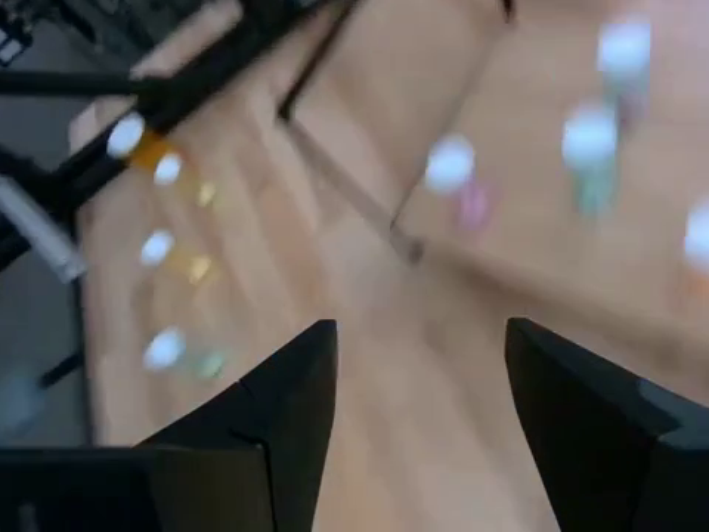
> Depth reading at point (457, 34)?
~17.6 inches.
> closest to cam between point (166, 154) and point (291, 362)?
Point (291, 362).
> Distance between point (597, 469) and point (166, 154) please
~22.0 inches.
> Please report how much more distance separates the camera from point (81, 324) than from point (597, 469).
~18.8 inches.
